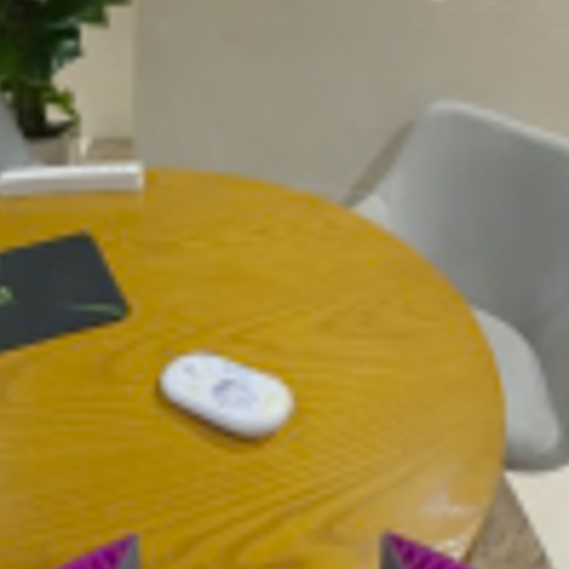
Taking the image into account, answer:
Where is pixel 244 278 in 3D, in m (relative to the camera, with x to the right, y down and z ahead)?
(-0.043, -0.007, 0.544)

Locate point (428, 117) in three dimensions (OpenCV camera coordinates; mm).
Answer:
(355, -423, 1173)

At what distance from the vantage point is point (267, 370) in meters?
0.42

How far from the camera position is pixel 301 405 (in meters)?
0.39

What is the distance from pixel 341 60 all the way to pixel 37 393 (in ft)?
3.56

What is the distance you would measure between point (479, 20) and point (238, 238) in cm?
103.8

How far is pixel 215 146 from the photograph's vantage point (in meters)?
1.22

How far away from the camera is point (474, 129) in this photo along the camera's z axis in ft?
3.75

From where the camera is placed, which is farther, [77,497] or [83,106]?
[83,106]

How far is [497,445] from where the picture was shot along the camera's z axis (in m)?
0.37

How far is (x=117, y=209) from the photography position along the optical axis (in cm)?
67.5

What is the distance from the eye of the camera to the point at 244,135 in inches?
48.17

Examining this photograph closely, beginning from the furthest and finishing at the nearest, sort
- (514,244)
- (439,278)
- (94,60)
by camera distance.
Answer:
(94,60), (514,244), (439,278)

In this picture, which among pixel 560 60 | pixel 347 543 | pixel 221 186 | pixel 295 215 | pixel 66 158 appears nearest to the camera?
pixel 347 543

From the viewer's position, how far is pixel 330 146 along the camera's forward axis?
4.229 feet

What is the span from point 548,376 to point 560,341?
0.278 feet

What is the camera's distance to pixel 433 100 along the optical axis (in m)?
1.27

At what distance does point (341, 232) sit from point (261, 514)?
442mm

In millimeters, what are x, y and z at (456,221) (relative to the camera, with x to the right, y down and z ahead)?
(423, -164, 1186)

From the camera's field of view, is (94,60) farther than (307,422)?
Yes

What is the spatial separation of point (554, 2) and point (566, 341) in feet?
3.29

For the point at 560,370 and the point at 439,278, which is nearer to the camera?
the point at 439,278

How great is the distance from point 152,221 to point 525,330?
0.91 metres
